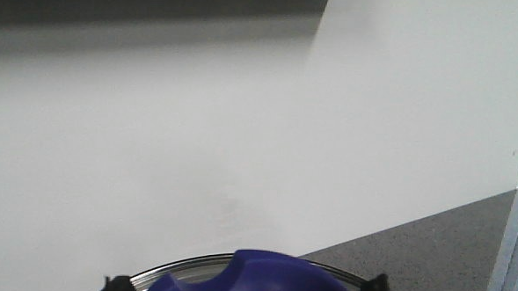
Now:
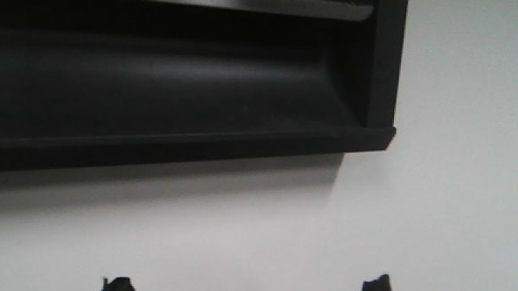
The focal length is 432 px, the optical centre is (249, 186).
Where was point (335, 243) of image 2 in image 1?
[315, 109]
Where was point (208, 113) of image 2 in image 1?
out of view
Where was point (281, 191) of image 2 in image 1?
[253, 44]
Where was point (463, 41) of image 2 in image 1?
out of view
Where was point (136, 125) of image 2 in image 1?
out of view
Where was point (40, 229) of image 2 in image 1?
out of view
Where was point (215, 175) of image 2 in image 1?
[169, 21]
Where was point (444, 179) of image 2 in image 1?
[439, 32]
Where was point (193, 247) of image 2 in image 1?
[149, 113]
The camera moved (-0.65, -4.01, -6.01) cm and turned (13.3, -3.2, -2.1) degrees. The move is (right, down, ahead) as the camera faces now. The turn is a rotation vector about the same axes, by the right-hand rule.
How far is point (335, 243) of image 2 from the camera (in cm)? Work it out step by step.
Match in image 1: (315, 109)
Lens distortion: small
With the camera's turn undone = (315, 109) rotated by (-13.3, 3.2, 2.1) degrees = (340, 213)
Parallax in y = 213 − 243 = -30 px
Pixels from centre = 213 − 186 = 27 px
Depth = (focal length × move down − pixels from centre × move ahead) ÷ parallax = (432 × (-4.01) − 27 × (-6.01)) ÷ (-30) = (-1732.32 − (-162.27)) ÷ (-30) = -1570.05 ÷ (-30) = 52.3 cm
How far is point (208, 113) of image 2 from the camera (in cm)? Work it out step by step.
Match in image 1: out of view, so can't triangulate
Estimated depth ≈ 37.7 cm
